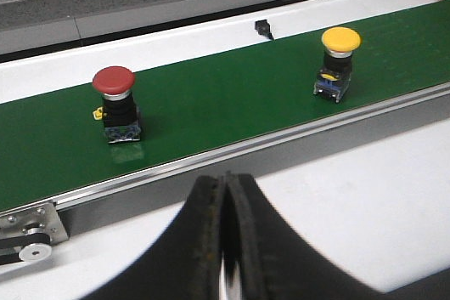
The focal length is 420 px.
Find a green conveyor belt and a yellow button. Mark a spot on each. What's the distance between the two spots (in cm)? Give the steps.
Green conveyor belt: at (31, 149), depth ≈ 42.2 cm
Yellow button: at (339, 38), depth ≈ 42.0 cm
Offset in the image plane ≈ 32.9 cm
Depth offset = 42.2 - 42.0 = 0.2 cm
Distance = √(offset in the image plane² + depth offset²) = √(32.9² + 0.2²) = 32.9 cm
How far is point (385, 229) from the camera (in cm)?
42.6
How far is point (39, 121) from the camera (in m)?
0.45
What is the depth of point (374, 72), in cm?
49.5
